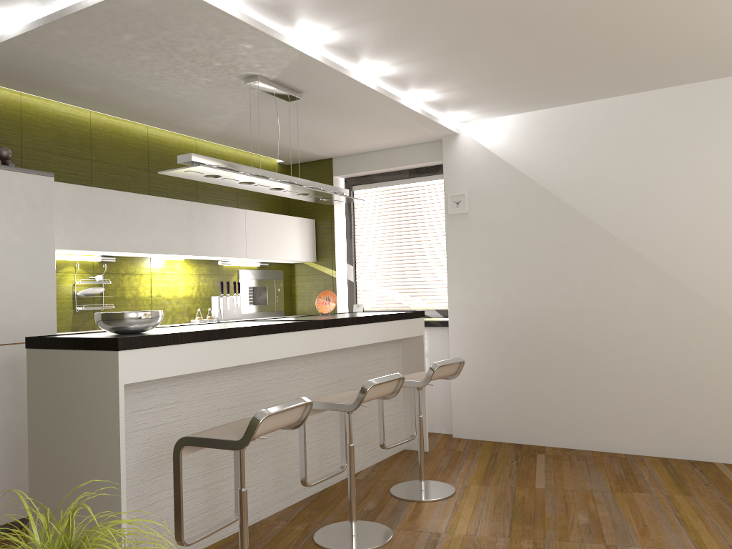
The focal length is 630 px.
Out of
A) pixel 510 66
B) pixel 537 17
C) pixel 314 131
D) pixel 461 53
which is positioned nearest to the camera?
pixel 537 17

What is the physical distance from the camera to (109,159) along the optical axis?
477cm

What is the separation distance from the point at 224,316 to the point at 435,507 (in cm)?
263

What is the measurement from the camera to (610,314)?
193 inches

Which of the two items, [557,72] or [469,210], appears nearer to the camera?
[557,72]

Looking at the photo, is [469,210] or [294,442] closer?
[294,442]

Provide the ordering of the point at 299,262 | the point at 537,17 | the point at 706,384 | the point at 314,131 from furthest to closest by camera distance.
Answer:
1. the point at 299,262
2. the point at 314,131
3. the point at 706,384
4. the point at 537,17

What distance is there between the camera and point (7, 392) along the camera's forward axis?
11.7ft

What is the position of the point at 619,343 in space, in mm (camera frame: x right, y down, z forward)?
(1952, 531, 4883)

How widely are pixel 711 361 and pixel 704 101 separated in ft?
6.17

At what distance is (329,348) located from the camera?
13.0 ft

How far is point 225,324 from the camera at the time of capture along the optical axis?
12.3ft

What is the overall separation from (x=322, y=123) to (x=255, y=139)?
775 millimetres

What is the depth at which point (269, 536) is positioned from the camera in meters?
3.41

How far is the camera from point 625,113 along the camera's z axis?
4.88m

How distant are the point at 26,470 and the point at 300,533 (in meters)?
1.64

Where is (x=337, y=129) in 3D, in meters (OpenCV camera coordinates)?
(-0.24, -1.21, 5.28)

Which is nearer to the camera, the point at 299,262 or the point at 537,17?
the point at 537,17

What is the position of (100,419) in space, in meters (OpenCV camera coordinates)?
(-1.13, 0.62, 2.69)

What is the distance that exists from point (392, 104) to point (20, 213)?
8.42 ft

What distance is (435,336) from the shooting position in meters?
5.79

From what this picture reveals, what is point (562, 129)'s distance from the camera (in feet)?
16.8

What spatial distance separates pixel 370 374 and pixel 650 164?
264cm
